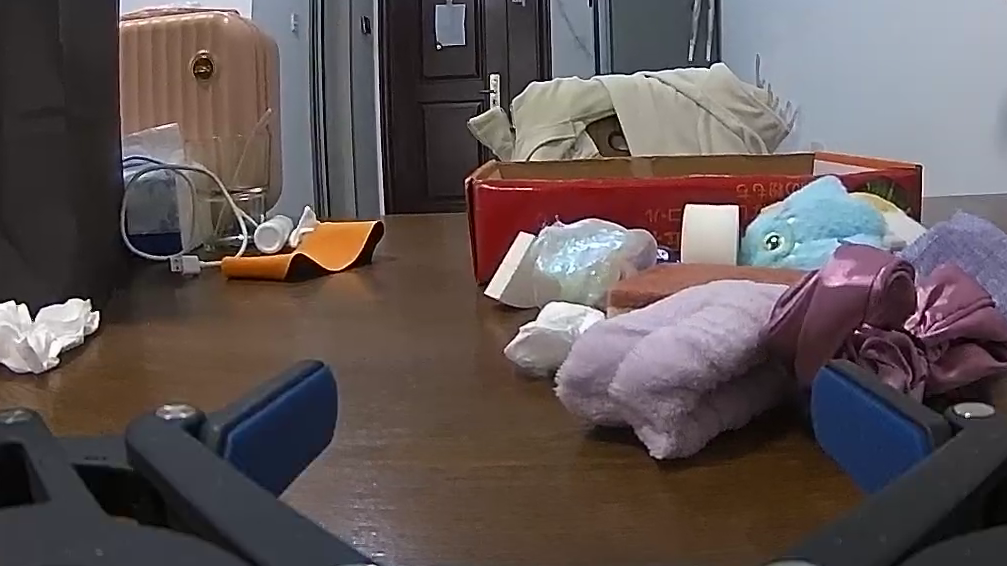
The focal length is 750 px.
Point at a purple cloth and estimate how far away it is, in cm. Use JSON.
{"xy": [682, 371], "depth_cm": 23.0}
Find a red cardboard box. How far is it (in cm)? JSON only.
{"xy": [516, 199], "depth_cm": 49.2}
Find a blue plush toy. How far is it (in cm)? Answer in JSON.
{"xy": [799, 231], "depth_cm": 39.8}
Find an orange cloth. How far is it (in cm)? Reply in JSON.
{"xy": [338, 244], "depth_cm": 58.1}
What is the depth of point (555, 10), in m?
4.966
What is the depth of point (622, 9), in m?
3.308
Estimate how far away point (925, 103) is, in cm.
145.8
